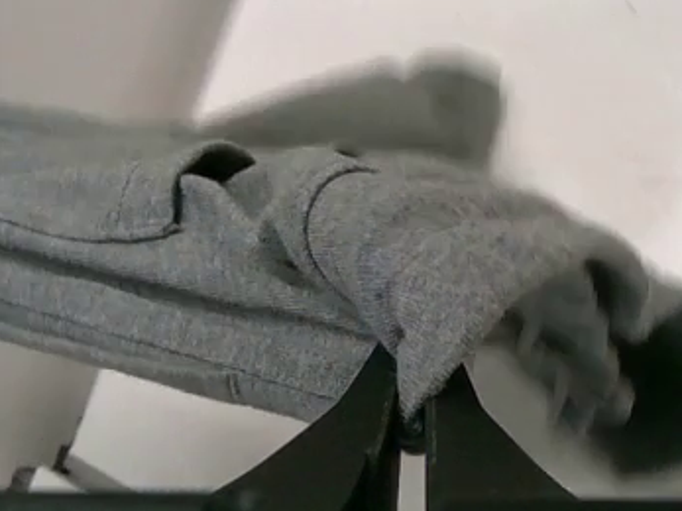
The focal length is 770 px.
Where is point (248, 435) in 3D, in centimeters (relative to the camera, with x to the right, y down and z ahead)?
(-8.4, 16.7, 73.2)

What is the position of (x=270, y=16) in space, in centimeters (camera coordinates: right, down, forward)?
(-7.9, -27.6, 91.1)

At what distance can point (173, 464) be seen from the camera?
2.583ft

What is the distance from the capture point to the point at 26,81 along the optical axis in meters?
0.85

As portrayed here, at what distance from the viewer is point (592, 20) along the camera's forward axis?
2.052 ft

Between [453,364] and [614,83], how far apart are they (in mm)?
535

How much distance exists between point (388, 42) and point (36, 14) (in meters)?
0.37

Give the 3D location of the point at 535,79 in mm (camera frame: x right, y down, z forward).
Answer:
(167, -151, 644)

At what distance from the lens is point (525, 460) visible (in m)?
0.08

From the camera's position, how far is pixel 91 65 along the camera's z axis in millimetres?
900

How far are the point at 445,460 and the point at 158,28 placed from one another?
939 millimetres

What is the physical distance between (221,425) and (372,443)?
0.69 meters

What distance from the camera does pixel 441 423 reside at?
9.7cm

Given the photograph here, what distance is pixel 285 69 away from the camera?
0.86 metres

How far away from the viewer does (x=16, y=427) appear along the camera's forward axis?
907 mm

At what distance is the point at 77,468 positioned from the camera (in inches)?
34.70
